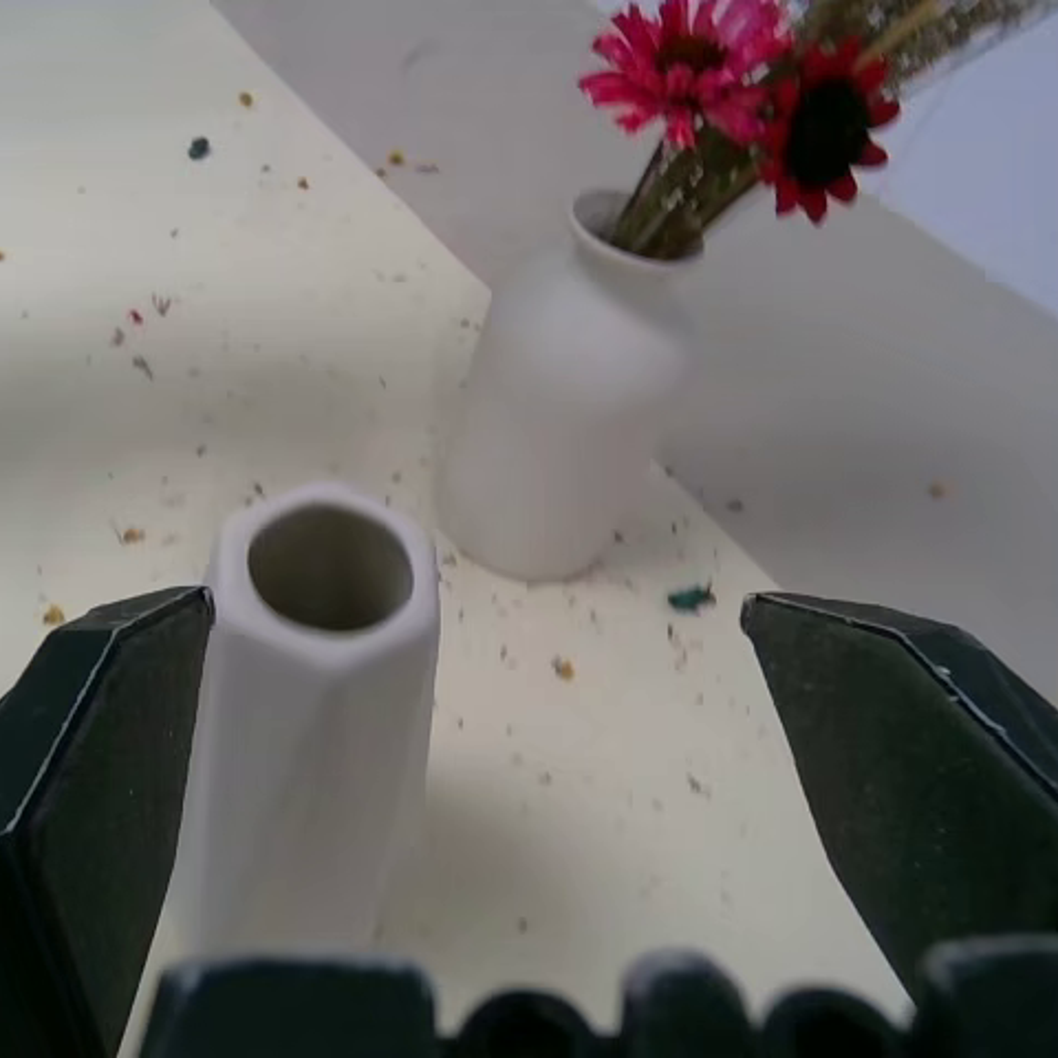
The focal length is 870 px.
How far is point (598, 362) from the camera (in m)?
0.282
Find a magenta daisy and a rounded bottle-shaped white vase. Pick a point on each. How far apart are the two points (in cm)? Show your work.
Magenta daisy: at (688, 60), depth: about 23.5 cm
Rounded bottle-shaped white vase: at (585, 340), depth: about 28.1 cm
Gap across the image: about 6.9 cm
Depth gap = 28.1 - 23.5 = 4.6 cm
Total distance = sqrt(gap across the image^2 + depth gap^2) = sqrt(6.9^2 + 4.6^2) = 8.3 cm
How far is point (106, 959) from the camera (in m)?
0.068
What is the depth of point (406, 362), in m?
0.433
